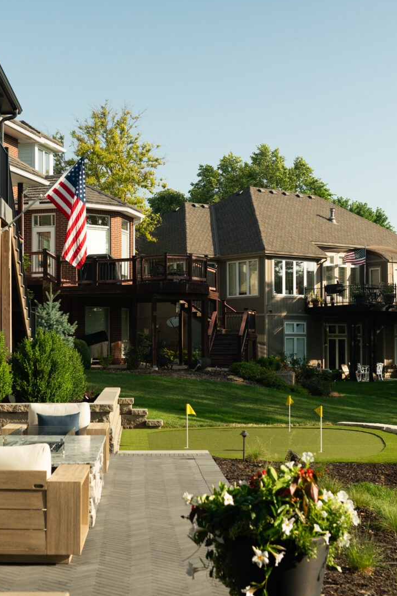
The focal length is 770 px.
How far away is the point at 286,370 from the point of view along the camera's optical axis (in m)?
33.7

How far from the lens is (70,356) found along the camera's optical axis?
545 inches

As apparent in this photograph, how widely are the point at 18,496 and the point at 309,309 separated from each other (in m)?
35.1

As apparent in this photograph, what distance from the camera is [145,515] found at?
7819 mm

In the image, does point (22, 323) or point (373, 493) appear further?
point (22, 323)

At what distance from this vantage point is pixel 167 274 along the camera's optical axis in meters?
30.4

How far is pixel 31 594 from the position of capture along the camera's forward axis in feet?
13.3

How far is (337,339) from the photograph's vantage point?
41957 mm

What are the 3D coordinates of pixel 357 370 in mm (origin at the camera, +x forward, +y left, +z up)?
(40144, -8087, -3728)

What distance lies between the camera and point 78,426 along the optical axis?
10.5 meters

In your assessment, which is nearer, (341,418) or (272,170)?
(341,418)

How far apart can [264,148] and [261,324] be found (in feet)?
89.5

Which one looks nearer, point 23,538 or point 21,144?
point 23,538

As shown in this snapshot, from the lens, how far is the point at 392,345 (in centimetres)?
4458

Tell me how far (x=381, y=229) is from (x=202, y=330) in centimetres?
1986

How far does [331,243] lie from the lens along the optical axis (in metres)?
43.0

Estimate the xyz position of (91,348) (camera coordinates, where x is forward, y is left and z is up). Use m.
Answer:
(33.70, 4.72, -2.22)

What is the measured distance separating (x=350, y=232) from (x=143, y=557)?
40.7 m

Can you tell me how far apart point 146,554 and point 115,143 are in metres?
39.7

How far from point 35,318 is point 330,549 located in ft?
51.4

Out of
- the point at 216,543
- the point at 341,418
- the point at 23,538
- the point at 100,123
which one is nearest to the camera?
the point at 216,543

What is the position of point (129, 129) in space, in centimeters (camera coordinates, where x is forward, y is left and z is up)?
(4478, 402, 974)

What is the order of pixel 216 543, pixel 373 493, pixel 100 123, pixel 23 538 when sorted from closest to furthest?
pixel 216 543
pixel 23 538
pixel 373 493
pixel 100 123
